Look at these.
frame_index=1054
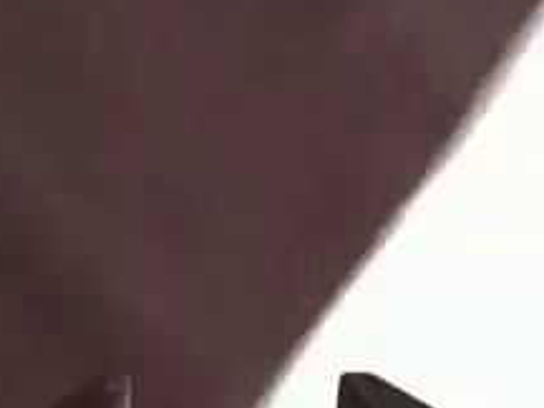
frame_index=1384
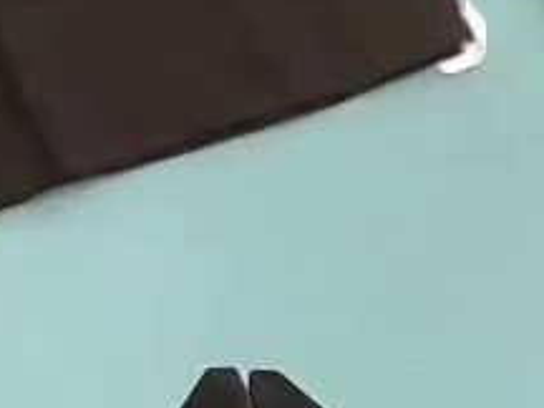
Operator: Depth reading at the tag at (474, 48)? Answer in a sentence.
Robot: The depth is 0.417 metres.
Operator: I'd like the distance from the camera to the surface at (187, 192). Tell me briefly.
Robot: Around 0.307 metres.
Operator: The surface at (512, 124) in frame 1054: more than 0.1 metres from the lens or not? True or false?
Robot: true
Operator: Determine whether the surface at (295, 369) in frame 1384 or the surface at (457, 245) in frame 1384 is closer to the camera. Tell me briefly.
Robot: The surface at (295, 369) in frame 1384.
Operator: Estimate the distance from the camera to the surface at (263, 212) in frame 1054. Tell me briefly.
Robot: 0.202 metres.
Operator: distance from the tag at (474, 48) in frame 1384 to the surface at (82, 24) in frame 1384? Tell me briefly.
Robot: 0.202 metres
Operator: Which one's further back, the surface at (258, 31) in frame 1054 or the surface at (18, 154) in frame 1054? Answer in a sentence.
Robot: That would be the surface at (258, 31) in frame 1054.
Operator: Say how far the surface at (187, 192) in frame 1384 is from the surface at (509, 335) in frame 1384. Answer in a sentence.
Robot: My estimate is 0.158 metres.
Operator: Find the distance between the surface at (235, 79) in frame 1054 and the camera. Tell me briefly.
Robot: 0.200 metres or so.
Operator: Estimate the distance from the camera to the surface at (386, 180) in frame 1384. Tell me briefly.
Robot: 0.360 metres from the camera.
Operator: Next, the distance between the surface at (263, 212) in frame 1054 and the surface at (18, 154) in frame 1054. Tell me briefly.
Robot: Roughly 0.063 metres in a straight line.
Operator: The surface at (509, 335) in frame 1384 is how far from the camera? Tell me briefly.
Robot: Estimated at 0.364 metres.
